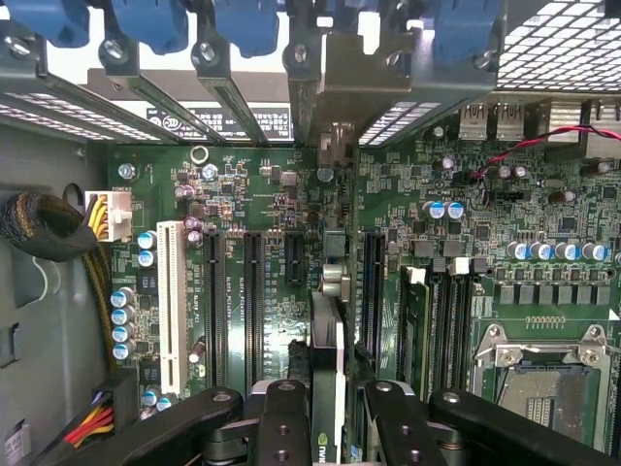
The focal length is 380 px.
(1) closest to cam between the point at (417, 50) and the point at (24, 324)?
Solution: the point at (417, 50)
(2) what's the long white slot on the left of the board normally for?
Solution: It's for plugging an expansion card into the board.
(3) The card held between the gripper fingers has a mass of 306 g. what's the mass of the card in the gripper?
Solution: The card's mass is 306 g.
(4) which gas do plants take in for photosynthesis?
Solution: Carbon dioxide
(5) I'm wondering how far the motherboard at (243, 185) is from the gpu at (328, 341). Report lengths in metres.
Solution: 0.098m
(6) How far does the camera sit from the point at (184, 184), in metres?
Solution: 0.193m
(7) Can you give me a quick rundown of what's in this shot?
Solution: It's the inside of an open computer case, with a green circuit board full of slots, capacitors and connectors. Blue plastic pieces and metal slot brackets run along the top, and bundled cables sit on the left. Black gripper fingers reach in from the bottom edge around a card standing in the middle.
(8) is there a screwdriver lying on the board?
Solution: No, there's no screwdriver on the board.
